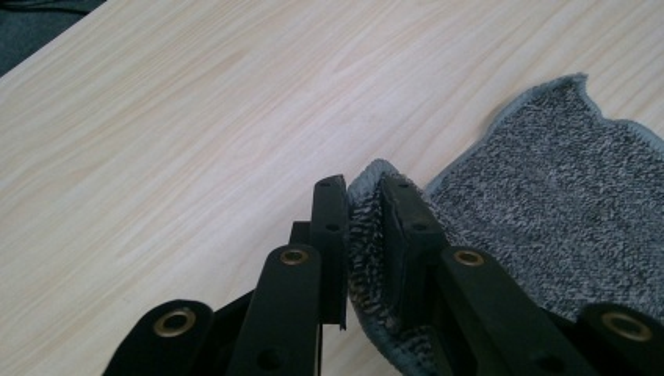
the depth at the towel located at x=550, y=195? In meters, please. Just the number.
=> 0.187
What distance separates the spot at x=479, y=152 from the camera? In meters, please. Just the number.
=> 0.197
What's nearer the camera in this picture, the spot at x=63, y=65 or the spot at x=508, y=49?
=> spot at x=508, y=49
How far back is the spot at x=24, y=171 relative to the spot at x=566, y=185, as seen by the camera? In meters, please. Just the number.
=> 0.046
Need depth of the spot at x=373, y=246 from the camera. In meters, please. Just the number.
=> 0.098
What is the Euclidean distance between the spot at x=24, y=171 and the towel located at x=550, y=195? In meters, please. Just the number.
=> 0.336
